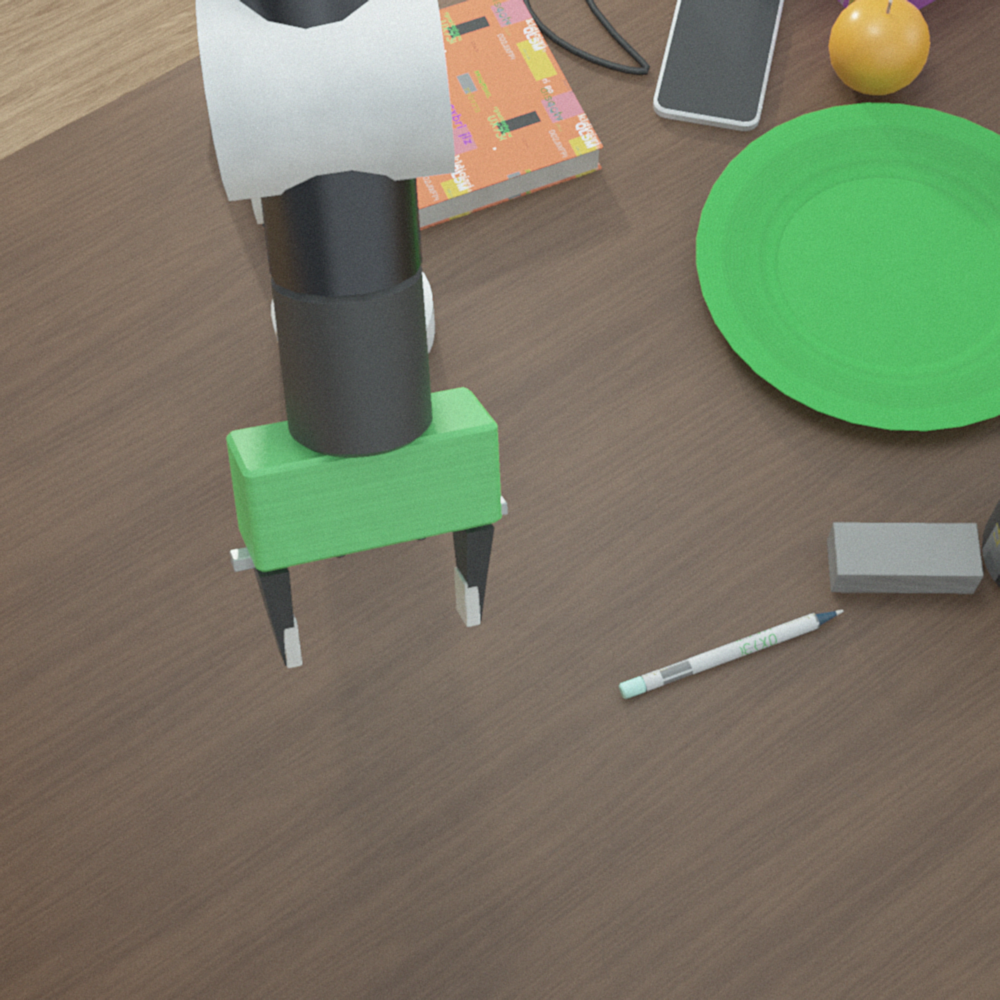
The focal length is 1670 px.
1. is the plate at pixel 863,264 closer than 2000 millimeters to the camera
yep
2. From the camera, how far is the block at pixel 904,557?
945 millimeters
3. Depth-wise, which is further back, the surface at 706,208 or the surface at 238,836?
the surface at 706,208
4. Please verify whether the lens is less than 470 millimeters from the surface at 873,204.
nope
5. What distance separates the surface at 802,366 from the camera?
1018 millimeters
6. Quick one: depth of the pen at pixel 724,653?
937 millimeters
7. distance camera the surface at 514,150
1083 millimeters
